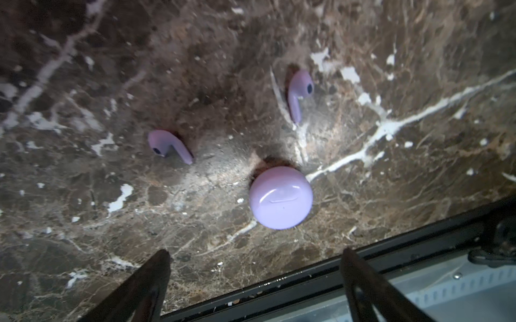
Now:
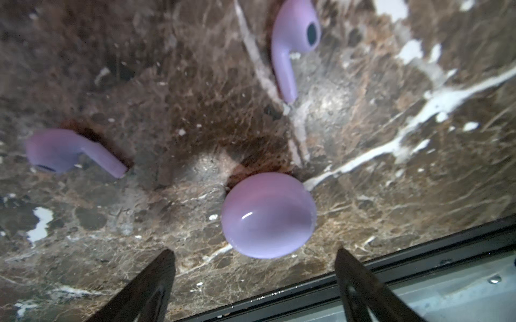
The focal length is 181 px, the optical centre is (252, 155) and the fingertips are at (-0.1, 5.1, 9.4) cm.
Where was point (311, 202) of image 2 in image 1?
[310, 192]
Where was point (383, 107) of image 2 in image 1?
[352, 129]
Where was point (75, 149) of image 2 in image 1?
[169, 142]
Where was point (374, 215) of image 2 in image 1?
[354, 207]
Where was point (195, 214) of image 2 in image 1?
[228, 197]
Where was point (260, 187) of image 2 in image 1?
[277, 174]
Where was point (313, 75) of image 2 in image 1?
[310, 108]
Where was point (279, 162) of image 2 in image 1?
[288, 161]
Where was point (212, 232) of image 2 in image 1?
[237, 213]
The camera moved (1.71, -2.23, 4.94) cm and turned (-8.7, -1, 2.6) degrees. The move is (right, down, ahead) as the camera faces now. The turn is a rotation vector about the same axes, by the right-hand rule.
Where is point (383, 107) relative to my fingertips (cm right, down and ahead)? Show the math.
In image 1: (352, 129)
Lens distortion: small
Without the rotation = (352, 129) rotated by (8.7, 1, -2.6) degrees = (358, 95)
Parallax in x = 358 - 383 = -25 px
Pixels from centre = 358 - 252 = 106 px
Depth = (focal length * move right - pixels from centre * move ahead) / parallax = (181 * 1.71 - 106 * 4.94) / (-25) = (309.51 - 523.64) / (-25) = -214.13 / (-25) = 8.6 cm
Right of the camera ~ 6.2 cm
Down from the camera ~ -2.1 cm
Offset = (right, down, depth) - fingertips = (6.2, -2.1, 8.6) - (-0.1, 5.1, 9.4) = (6.3, -7.2, -0.8) cm
Would the fingertips close on that exact spot? no
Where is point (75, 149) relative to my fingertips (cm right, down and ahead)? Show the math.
In image 1: (169, 142)
Lens distortion: small
Without the rotation = (169, 142) rotated by (8.7, 1, -2.6) degrees = (170, 118)
Parallax in x = 170 - 75 = 95 px
Pixels from centre = 170 - 252 = -82 px
Depth = (focal length * move right - pixels from centre * move ahead) / parallax = (181 * 1.71 - (-82) * 4.94) / 95 = (309.51 - (-405.08)) / 95 = 714.59 / 95 = 7.5 cm
Right of the camera = (x - centre x) * depth / focal length = (75 - 252) * 7.5 / 181 = -7.3 cm
Down from the camera = (y - centre y) * depth / focal length = (149 - 155) * 7.5 / 181 = -0.2 cm
Offset = (right, down, depth) - fingertips = (-7.3, -0.2, 7.5) - (-0.1, 5.1, 9.4) = (-7.2, -5.3, -1.9) cm
Would the fingertips close on that exact spot? no
